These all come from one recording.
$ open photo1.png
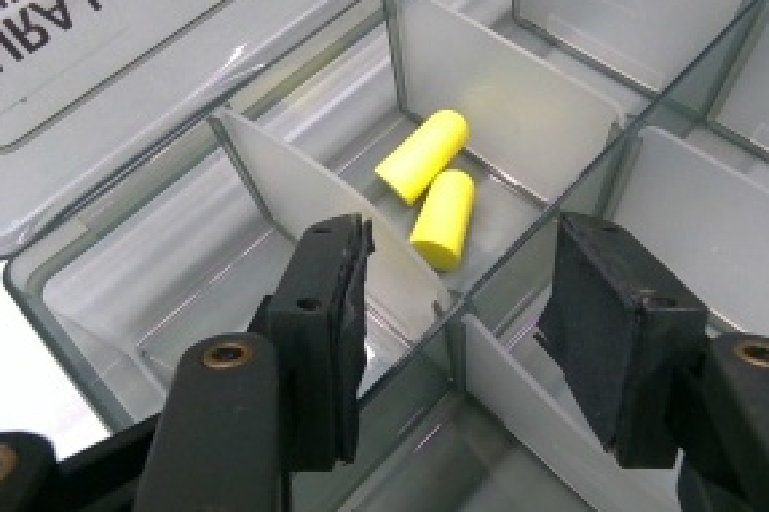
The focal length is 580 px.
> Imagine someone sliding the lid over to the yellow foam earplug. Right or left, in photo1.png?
right
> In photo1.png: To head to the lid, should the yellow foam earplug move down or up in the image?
up
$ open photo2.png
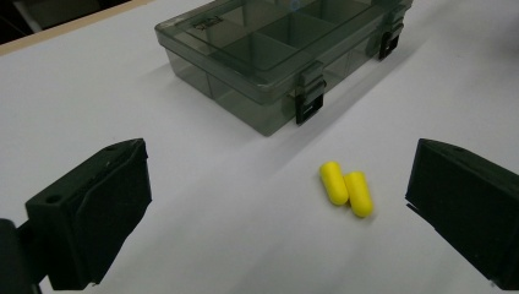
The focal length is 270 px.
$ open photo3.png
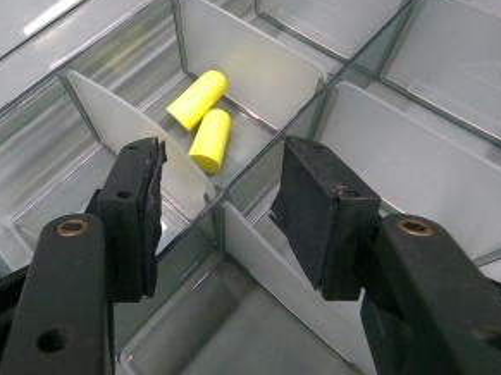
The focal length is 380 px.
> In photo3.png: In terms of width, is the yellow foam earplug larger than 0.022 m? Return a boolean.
False
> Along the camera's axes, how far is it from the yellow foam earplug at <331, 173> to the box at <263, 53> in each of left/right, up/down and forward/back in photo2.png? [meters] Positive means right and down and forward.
-0.039, -0.081, 0.031
